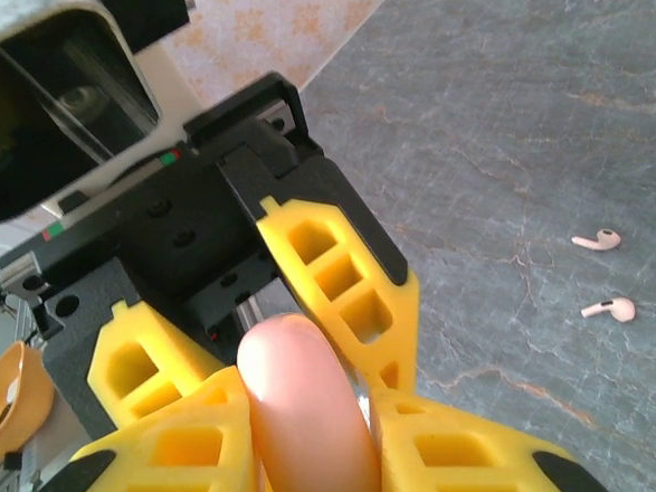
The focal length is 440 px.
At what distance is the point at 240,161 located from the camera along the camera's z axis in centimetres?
11.5

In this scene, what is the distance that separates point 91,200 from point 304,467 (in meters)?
0.086

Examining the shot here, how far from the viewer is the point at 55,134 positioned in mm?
76

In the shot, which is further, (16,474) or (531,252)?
(16,474)

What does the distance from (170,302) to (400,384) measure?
0.225 feet

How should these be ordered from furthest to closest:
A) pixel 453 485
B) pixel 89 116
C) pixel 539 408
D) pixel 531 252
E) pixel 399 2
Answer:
pixel 399 2
pixel 531 252
pixel 539 408
pixel 89 116
pixel 453 485

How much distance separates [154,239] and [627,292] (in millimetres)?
331

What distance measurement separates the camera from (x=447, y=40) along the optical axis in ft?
1.740

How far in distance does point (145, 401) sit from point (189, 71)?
0.679 metres

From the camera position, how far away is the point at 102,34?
0.214 feet

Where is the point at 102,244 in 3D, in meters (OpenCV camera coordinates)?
(-0.057, 0.000, 0.109)

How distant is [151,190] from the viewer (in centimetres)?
11.2

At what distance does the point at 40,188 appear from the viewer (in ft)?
0.276

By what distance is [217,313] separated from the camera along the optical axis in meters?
0.138

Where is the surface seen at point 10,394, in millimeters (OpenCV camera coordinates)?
(-580, 271, 788)

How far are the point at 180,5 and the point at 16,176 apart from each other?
45mm

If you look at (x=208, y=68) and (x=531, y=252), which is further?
(x=208, y=68)

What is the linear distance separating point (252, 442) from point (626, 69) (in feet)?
1.503

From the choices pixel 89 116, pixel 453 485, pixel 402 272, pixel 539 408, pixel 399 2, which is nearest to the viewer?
pixel 453 485

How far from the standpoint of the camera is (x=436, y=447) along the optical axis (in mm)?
71

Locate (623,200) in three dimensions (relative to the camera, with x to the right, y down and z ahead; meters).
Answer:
(0.231, -0.035, 0.341)

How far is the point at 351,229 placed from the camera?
0.109 m

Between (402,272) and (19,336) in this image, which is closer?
(402,272)
